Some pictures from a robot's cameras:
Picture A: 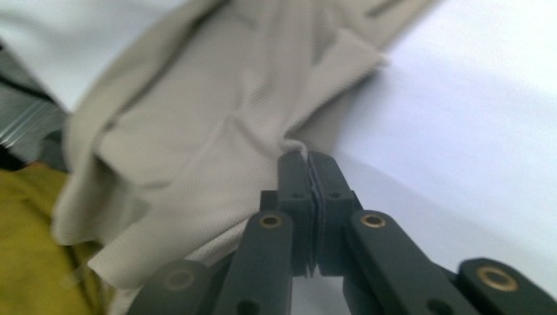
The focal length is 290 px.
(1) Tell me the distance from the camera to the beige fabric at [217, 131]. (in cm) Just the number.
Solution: 14
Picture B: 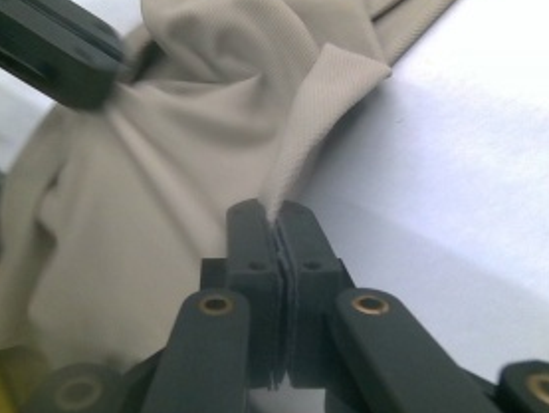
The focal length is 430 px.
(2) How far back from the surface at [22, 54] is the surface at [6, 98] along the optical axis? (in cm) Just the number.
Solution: 7
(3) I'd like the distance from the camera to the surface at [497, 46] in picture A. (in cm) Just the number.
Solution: 13
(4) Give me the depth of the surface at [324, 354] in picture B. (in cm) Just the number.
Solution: 8
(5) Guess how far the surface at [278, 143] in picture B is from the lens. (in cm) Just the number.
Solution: 14
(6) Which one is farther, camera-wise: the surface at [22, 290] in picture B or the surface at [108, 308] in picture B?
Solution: surface at [22, 290] in picture B
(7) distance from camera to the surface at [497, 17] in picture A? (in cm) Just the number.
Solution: 14
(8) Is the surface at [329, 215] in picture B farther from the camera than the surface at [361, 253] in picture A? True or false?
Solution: true
